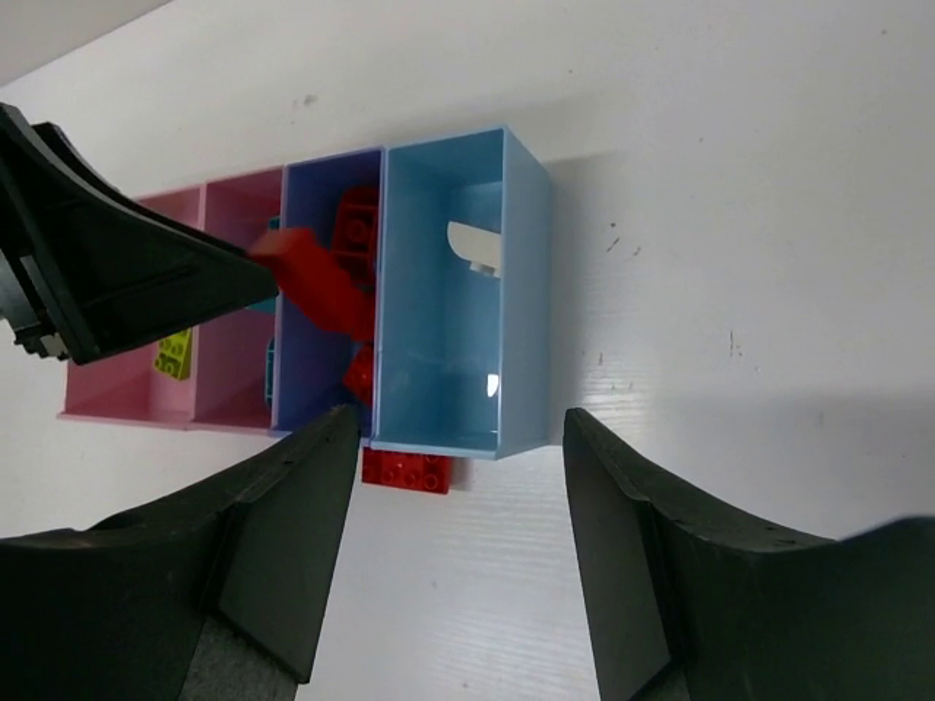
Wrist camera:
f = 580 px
> Distance from the end of the fingers to the light blue bin at (462, 332), please. (in inches) Format: JSON
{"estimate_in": 8.7}
